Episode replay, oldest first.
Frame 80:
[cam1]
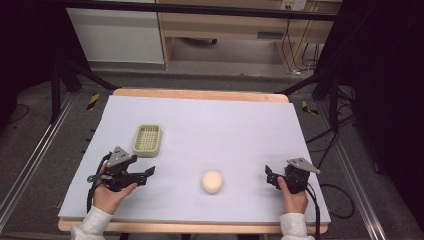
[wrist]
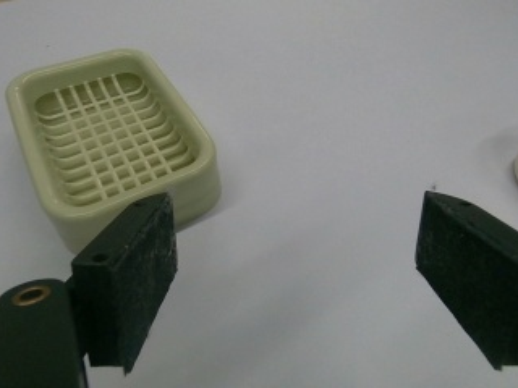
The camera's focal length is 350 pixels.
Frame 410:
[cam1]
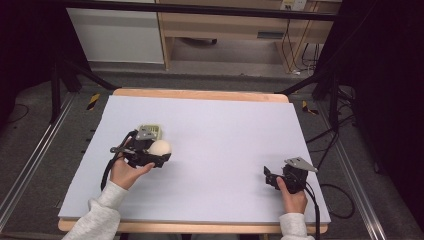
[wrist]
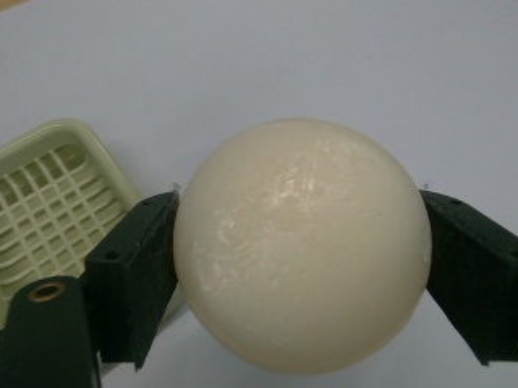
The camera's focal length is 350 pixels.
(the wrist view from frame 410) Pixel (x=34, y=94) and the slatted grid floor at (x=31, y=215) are 10.9 cm apart.
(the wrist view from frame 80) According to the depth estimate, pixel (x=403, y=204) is 20.5 cm from the camera.
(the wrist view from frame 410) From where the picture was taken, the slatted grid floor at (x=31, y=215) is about 18.9 cm away.
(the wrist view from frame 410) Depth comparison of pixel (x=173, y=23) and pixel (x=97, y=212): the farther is pixel (x=173, y=23).
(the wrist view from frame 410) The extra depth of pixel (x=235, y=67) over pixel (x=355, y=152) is 17.6 cm.
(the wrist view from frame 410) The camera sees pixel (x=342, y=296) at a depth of 7.3 cm.
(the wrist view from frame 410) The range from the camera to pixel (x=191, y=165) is 22.0 cm.
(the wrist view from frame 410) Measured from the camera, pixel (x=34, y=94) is 24.9 cm away.
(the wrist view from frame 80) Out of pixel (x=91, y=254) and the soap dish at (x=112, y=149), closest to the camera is pixel (x=91, y=254).
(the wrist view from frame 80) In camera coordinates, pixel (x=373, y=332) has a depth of 15.9 cm.
